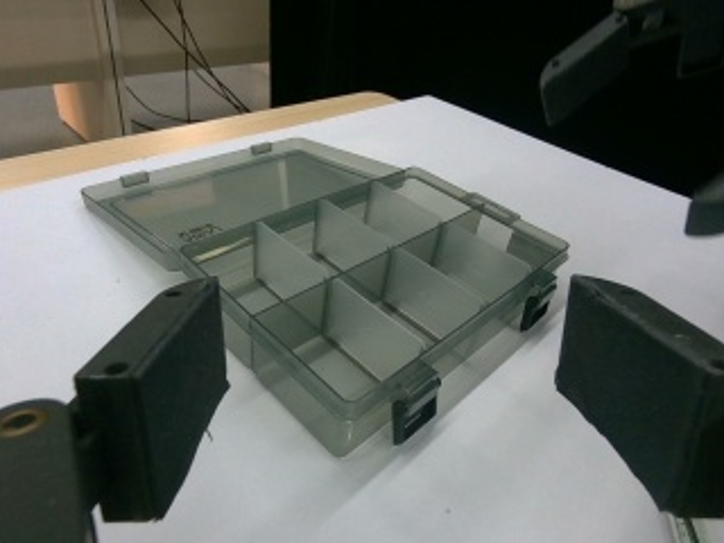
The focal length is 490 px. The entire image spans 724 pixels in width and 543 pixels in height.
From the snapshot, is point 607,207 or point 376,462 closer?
point 376,462

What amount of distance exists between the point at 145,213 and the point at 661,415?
0.337 meters

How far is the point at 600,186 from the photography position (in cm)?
49.3

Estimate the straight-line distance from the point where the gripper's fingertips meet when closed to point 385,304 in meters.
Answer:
0.184

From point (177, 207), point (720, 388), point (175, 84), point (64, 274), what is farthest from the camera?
point (175, 84)

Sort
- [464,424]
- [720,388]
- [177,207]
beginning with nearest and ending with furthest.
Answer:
[720,388] → [464,424] → [177,207]

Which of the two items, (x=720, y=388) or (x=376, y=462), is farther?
(x=376, y=462)

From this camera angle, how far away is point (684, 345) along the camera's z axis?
2.80 inches

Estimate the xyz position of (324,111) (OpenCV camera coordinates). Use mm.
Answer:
(-47, -198, 609)

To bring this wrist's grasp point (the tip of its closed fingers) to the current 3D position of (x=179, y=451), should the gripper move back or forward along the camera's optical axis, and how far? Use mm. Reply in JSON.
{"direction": "back", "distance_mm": 38}

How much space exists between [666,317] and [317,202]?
0.248 meters

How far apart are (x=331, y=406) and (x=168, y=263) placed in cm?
13.3

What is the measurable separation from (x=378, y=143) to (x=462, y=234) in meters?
0.237

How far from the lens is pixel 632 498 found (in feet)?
0.719

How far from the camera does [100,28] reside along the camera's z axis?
137.6 centimetres

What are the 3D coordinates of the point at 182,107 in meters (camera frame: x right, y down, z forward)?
(-0.764, -0.696, 2.066)

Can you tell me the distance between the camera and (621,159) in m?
0.876

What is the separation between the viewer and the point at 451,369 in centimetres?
25.9

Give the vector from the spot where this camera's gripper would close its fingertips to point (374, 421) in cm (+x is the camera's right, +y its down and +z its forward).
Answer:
(-0.3, 5.8, 10.0)

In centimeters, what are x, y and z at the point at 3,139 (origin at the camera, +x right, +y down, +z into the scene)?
(-128.1, -47.3, 172.2)

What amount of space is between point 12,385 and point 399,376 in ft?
0.576

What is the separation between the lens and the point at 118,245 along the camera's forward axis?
0.314 m

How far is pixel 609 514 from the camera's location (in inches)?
8.33

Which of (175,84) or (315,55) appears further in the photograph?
(175,84)

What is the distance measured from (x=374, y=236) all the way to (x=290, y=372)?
113mm

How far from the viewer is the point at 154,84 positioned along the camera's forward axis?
2216 millimetres

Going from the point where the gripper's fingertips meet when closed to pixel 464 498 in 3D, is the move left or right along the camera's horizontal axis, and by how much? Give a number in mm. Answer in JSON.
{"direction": "right", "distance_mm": 36}
